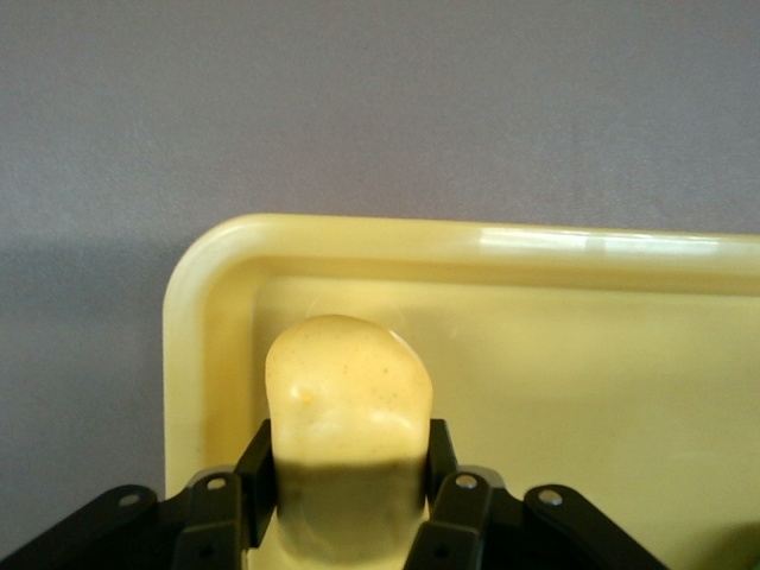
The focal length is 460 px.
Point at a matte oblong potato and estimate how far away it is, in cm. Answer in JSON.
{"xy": [349, 388], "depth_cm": 12.0}
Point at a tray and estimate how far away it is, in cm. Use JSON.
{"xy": [589, 355], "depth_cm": 19.1}
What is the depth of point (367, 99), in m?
0.185
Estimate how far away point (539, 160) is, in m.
0.187
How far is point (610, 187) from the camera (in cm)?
18.7
